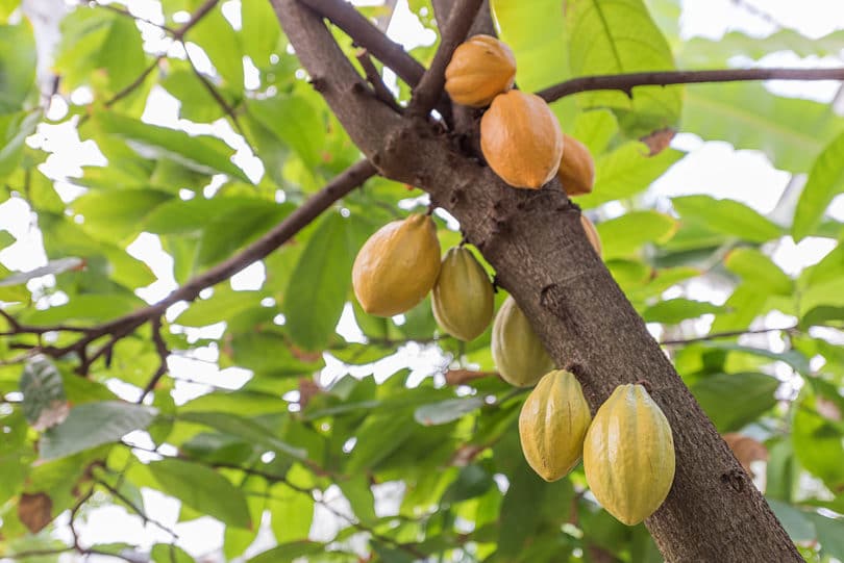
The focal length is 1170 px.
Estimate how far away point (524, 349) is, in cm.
142.2
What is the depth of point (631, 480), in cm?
116.0
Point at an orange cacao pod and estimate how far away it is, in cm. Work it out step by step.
Position in the image: (521, 139)
Endpoints: (506, 93), (537, 188)
Size in the image = sqrt((537 - 506)^2 + (188 - 93)^2) = 100 px
Actual size ≈ 11.6 cm
Depth = focal length * actual size / size in the image = 1170 * 11.6 / 100 = 135.7 cm
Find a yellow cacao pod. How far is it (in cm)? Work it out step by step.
Position in the image: (629, 455)
Endpoints: (628, 384), (630, 525)
Size in the image = sqrt((630 - 628)^2 + (525 - 384)^2) = 141 px
Actual size ≈ 14.1 cm
Depth = focal length * actual size / size in the image = 1170 * 14.1 / 141 = 117.0 cm
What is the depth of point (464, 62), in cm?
137.0
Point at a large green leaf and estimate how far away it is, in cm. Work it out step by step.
Position in the image: (171, 145)
Endpoints: (94, 120), (248, 178)
Size in the image = sqrt((248 - 94)^2 + (178 - 120)^2) = 165 px
Actual size ≈ 28.0 cm
Depth = focal length * actual size / size in the image = 1170 * 28.0 / 165 = 198.5 cm
